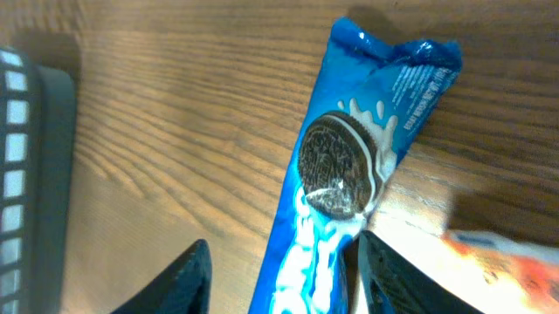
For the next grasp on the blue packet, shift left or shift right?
Right, I think.
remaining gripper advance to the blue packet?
2 inches or so.
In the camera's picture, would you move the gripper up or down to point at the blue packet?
Up in the wrist-cam view.
